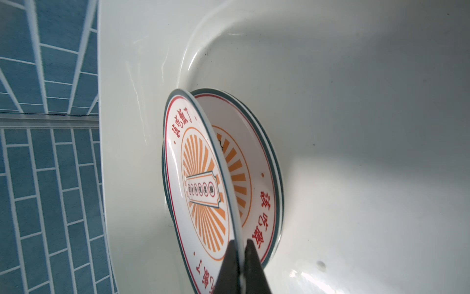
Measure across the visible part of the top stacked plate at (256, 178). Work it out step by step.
Real span ≈ 12.1 cm
Edge pixels: (222, 91), (277, 244)
Span in the image = √((277 − 222)² + (244 − 91)²) = 163 px
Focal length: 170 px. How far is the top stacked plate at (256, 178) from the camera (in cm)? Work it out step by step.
Depth = focal length × real span ÷ span in the image = 170 × 12.1 ÷ 163 = 12.6 cm
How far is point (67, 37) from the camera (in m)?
0.206
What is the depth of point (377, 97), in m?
0.087
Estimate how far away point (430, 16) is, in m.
0.071
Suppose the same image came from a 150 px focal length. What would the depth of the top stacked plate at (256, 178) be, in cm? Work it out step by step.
Depth = focal length × real span ÷ span in the image = 150 × 12.1 ÷ 163 = 11.1 cm
